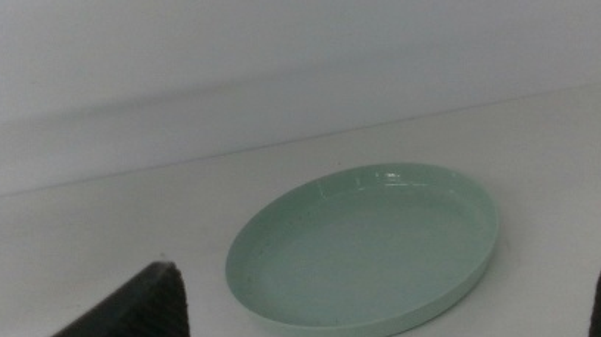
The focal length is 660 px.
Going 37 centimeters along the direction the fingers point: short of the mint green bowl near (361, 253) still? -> No
